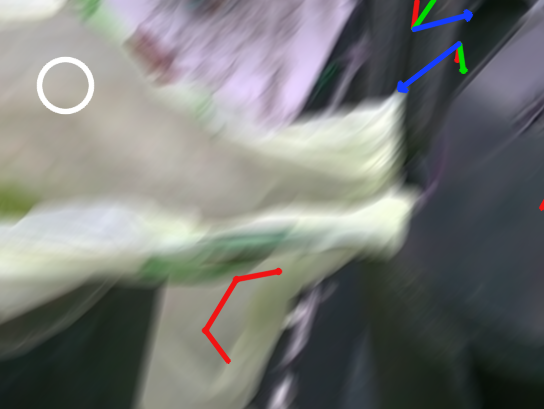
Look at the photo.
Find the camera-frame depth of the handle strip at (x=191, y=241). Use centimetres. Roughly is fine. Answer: Approximately 11 cm.
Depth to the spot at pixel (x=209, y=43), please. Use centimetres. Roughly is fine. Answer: Approximately 61 cm.
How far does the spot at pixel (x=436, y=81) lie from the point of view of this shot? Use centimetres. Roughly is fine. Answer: About 13 cm from the camera.
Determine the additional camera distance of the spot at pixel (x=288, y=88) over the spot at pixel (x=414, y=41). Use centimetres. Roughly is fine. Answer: The spot at pixel (x=288, y=88) sits 50 cm further back.
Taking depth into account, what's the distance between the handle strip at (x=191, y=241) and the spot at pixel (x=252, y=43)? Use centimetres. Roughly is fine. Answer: Close to 57 cm.
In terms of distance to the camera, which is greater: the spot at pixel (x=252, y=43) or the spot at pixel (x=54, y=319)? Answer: The spot at pixel (x=252, y=43) lies farther out.
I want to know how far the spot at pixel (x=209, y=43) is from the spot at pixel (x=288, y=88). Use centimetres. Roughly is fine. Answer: ~11 cm
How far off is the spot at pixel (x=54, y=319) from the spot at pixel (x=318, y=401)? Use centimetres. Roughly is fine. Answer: approx 41 cm
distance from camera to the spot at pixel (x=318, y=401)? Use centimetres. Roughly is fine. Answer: 46 cm.
